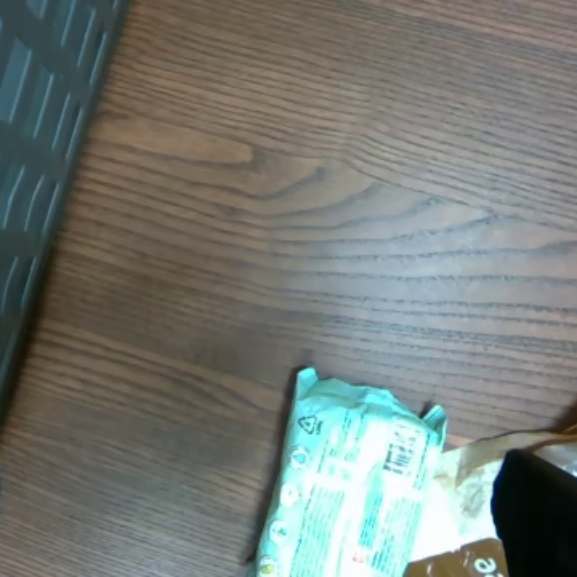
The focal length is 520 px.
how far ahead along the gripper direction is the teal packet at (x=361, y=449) 12.6 centimetres
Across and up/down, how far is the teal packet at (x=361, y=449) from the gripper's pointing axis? right by 6.2 centimetres / down by 11.2 centimetres
